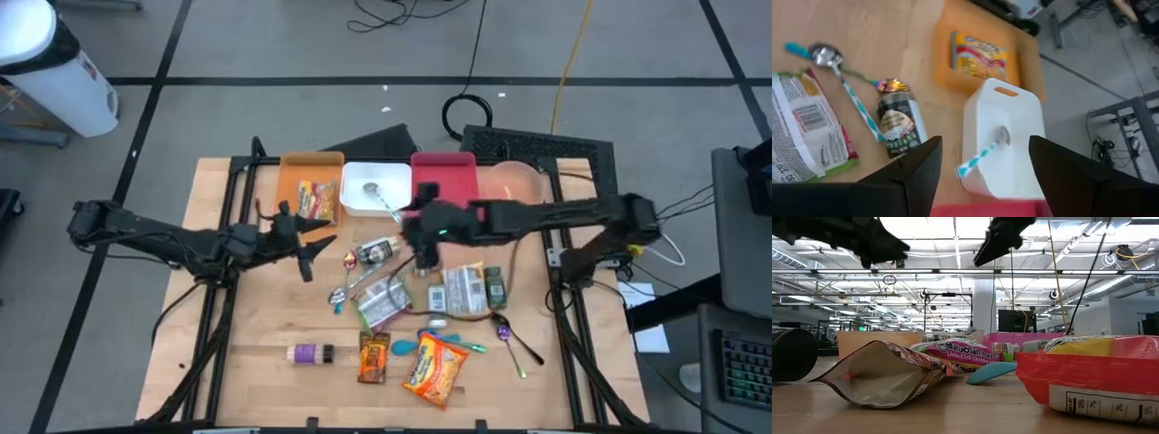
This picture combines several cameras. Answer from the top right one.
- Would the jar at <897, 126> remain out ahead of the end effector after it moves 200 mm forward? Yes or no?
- No.
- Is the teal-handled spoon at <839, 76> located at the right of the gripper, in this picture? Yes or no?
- No.
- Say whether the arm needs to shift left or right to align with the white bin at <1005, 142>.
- Measured against the claw, the white bin at <1005, 142> lies right.
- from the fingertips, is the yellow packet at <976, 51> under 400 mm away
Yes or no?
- Yes.
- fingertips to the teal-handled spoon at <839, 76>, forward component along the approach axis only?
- To be level with the teal-handled spoon at <839, 76>, the gripper must still advance 18.5 cm.
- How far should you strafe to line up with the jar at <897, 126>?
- Lining my fingers up with the jar at <897, 126> takes a sideways move of 9.9 cm left.
